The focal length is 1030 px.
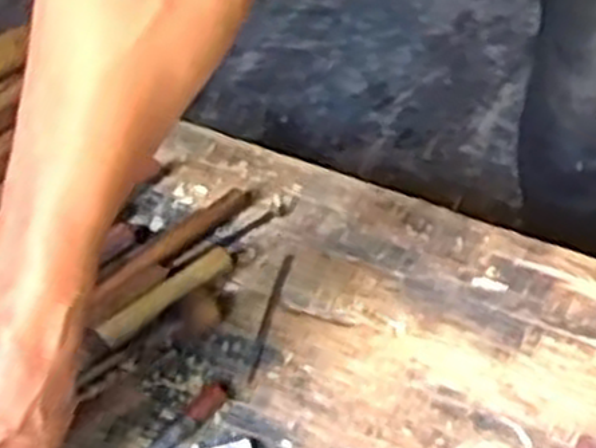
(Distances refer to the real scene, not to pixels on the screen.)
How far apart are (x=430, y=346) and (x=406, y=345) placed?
0.016 m

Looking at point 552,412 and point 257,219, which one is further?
point 257,219

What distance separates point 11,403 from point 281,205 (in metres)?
0.299

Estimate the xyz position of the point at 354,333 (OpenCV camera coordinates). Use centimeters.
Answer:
(3.8, 7.3, 68.5)

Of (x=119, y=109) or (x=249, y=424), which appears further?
(x=249, y=424)

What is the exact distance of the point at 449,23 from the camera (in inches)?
66.39

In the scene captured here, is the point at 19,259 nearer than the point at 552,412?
Yes

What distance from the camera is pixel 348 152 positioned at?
1512mm

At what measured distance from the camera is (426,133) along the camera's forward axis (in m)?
1.535

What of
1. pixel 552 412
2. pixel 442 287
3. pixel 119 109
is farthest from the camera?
pixel 442 287

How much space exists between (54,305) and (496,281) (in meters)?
0.319

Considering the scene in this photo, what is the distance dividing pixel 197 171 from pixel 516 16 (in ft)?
3.331

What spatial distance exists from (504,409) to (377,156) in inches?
35.14

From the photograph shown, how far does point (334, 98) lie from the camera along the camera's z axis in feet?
5.423

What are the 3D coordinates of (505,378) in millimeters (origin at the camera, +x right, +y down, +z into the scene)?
(133, 100, 650)

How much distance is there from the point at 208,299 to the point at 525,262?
0.724 ft

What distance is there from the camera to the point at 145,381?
66.8cm

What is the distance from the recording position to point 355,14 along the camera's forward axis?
5.621 feet

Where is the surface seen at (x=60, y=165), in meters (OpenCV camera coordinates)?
(-0.105, -0.026, 0.490)

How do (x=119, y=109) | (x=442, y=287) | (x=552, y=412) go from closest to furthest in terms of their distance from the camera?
(x=119, y=109), (x=552, y=412), (x=442, y=287)

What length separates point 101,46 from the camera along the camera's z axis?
47.5cm

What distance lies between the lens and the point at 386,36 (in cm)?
169.0

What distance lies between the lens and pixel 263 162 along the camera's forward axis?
31.66 inches
